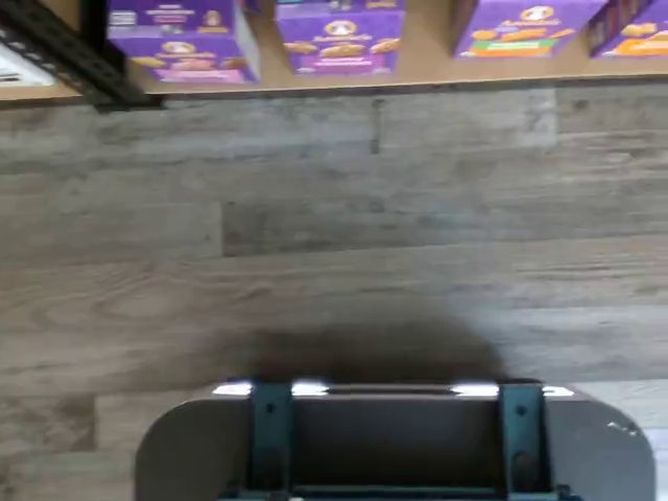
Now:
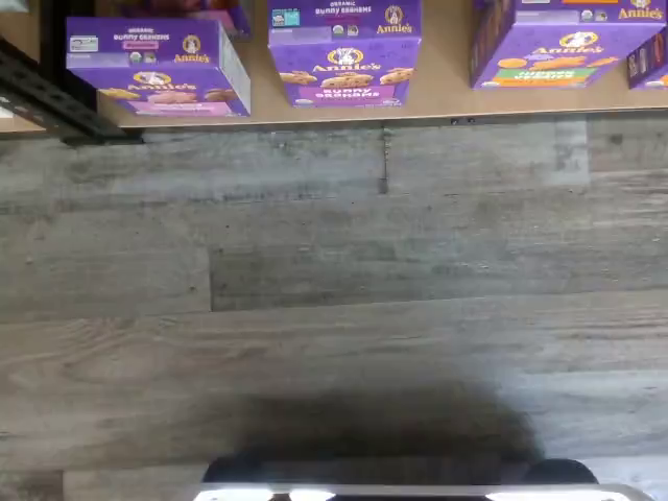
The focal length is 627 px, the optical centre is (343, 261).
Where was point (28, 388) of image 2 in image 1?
[64, 323]
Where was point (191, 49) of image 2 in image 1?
[212, 22]
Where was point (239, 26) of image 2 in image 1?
[250, 4]
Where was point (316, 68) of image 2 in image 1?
[316, 38]
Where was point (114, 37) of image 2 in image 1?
[148, 12]
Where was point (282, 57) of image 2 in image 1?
[286, 29]
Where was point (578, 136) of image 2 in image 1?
[547, 102]
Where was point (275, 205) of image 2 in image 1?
[279, 163]
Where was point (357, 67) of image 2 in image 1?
[351, 37]
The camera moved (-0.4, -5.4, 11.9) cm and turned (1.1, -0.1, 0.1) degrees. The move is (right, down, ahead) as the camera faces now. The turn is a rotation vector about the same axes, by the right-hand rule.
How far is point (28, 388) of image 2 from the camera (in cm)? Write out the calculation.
In image 1: (64, 323)
Lens distortion: small
With the camera's turn undone = (64, 323) rotated by (-1.1, 0.1, -0.1) degrees = (65, 336)
Shift in y = 336 − 388 = -52 px
Pixels from centre = 336 − 261 = 75 px
Depth = (focal length × move down − pixels from centre × move ahead) ÷ shift = (627 × (-5.4) − 75 × 11.9) ÷ (-52) = (-3385.8 − 892.5) ÷ (-52) = -4278.3 ÷ (-52) = 82.3 cm
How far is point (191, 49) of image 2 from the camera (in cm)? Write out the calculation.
In image 1: (212, 22)
Lens distortion: small
With the camera's turn undone = (212, 22) rotated by (-1.1, 0.1, -0.1) degrees = (214, 36)
Shift in x = 214 − 191 = 23 px
Pixels from centre = 214 − 343 = -129 px
Depth = (focal length × move right − pixels from centre × move ahead) ÷ shift = (627 × (-0.4) − (-129) × 11.9) ÷ 23 = (-250.8 − (-1535.1)) ÷ 23 = 1284.3 ÷ 23 = 55.8 cm
